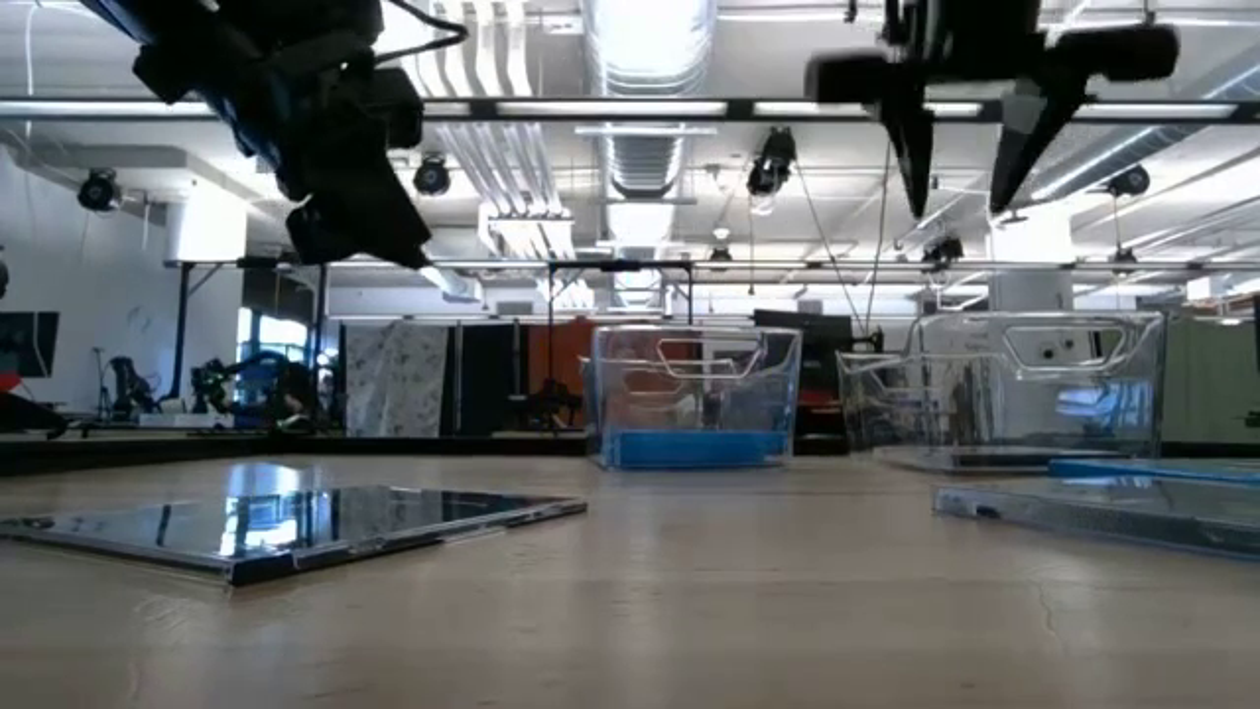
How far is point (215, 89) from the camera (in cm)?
40.2
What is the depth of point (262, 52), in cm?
41.0
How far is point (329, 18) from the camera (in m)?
0.430
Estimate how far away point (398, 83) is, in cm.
43.9
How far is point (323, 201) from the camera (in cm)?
43.2
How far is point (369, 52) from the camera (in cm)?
35.7
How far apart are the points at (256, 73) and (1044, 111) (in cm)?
46.4
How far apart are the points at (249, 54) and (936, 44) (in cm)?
41.2
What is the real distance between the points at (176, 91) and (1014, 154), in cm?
53.8
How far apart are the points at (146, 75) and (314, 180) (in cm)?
14.0
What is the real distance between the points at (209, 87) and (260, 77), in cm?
3.6
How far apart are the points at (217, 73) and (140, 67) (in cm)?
5.2
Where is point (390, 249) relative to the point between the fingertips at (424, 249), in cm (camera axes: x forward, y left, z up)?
0.7, 2.4, 0.1
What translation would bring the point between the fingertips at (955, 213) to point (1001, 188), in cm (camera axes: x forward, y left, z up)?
-1.7, -1.9, 1.2
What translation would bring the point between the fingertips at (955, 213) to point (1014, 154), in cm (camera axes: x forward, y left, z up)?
-3.1, -1.9, 2.8
